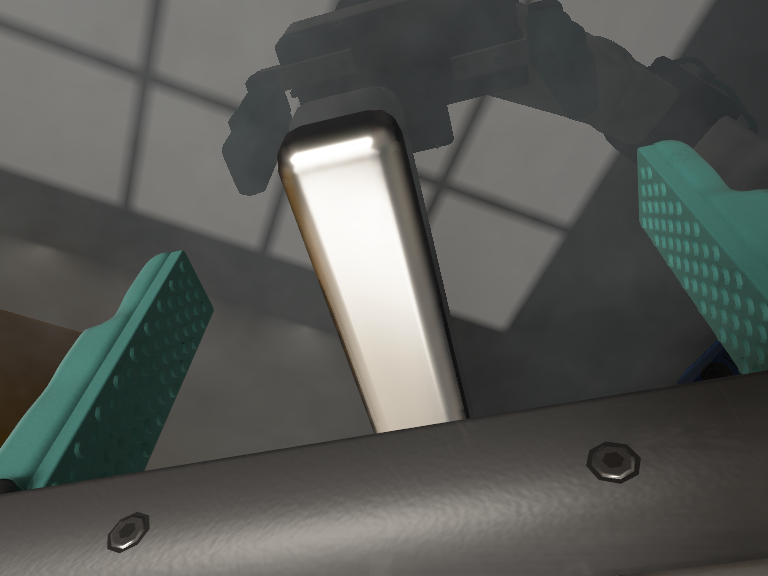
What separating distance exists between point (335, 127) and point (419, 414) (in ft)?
0.331

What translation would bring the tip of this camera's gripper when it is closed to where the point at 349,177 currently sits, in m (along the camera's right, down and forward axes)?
(-0.014, -0.016, 0.007)

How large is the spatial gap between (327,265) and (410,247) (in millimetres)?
24

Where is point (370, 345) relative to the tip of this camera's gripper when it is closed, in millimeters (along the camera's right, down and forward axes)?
(-10, 31, 39)

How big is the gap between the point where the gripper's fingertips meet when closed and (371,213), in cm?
1.7

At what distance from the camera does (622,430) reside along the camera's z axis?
60mm

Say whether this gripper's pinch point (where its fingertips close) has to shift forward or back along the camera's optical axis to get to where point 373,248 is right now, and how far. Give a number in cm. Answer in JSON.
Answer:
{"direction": "forward", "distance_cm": 1.9}

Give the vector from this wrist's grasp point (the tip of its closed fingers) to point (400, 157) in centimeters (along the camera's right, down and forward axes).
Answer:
(-0.1, -2.1, 0.8)

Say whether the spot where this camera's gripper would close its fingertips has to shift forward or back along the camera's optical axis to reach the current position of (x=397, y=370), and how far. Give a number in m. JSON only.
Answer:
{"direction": "forward", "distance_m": 0.045}

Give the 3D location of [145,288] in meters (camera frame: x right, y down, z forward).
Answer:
(-0.055, 0.000, 0.141)

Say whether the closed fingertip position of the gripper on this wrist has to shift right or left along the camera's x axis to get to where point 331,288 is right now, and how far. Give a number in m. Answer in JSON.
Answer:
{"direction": "left", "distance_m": 0.021}

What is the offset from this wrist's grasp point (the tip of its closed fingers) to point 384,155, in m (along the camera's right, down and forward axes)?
(-0.005, -0.021, 0.005)

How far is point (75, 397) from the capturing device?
112mm

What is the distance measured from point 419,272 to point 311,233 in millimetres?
33

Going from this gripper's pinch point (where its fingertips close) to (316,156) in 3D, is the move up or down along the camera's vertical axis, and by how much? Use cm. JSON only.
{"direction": "up", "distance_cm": 2.1}

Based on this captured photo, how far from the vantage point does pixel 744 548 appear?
0.048m

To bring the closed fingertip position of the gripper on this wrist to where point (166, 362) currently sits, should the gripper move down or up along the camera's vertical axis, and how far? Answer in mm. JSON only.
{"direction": "down", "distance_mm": 30}

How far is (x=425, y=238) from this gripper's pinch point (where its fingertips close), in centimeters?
2.7

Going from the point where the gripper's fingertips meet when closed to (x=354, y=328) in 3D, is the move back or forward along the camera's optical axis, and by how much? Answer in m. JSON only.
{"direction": "forward", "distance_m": 0.036}

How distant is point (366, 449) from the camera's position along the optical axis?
0.218ft
